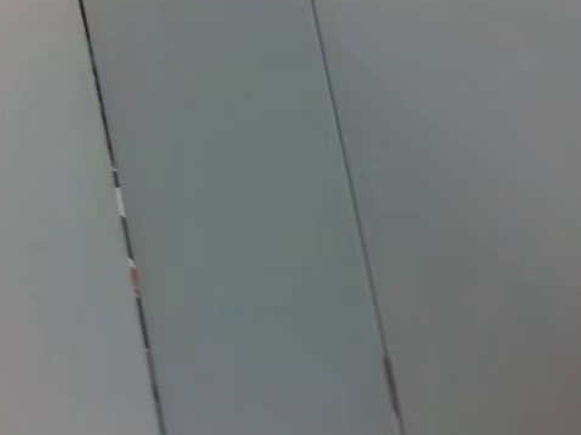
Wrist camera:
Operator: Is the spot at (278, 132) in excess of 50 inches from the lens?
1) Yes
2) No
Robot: 2) No
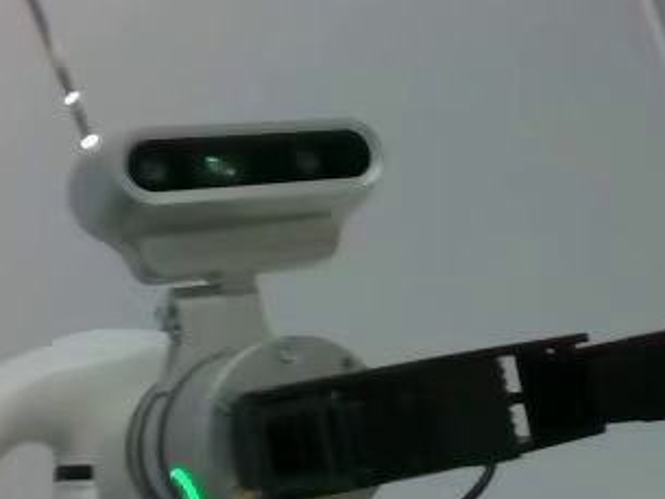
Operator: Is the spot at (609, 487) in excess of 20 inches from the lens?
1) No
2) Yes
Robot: 2) Yes
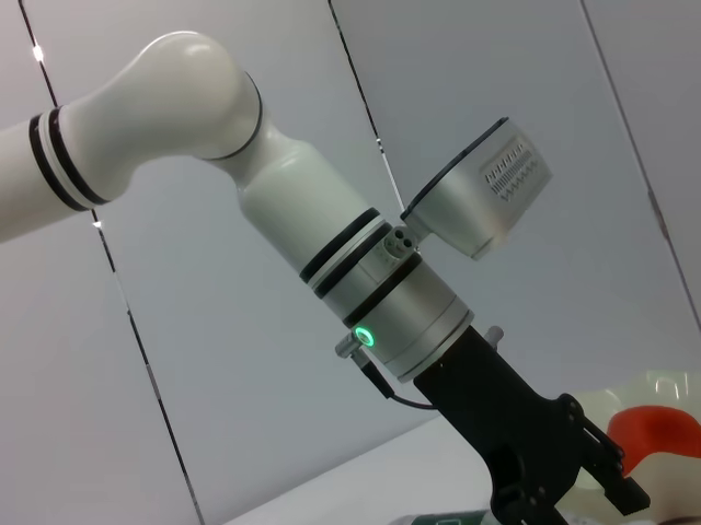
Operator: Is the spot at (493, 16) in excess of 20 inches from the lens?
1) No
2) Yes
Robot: 2) Yes
